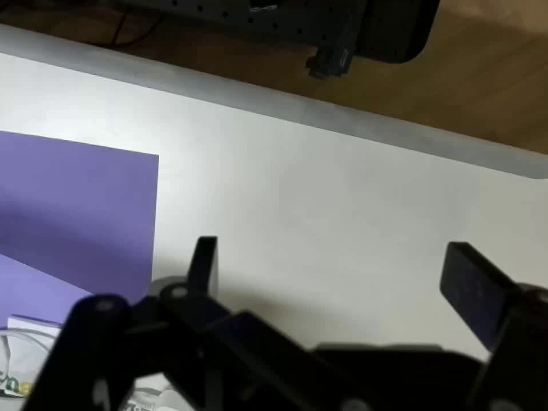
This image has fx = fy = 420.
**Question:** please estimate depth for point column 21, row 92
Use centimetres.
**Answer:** 54.3 centimetres or so.

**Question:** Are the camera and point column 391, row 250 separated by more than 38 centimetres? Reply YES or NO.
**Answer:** YES.

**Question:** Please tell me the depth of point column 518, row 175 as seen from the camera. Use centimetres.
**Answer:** The camera is 60.0 centimetres from point column 518, row 175.

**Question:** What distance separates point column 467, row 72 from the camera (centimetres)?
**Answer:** 149.7 centimetres from the camera.

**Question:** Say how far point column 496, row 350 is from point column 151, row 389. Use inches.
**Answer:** Roughly 28.6 inches in a straight line.

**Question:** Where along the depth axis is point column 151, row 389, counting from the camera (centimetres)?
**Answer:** About 70.7 centimetres.

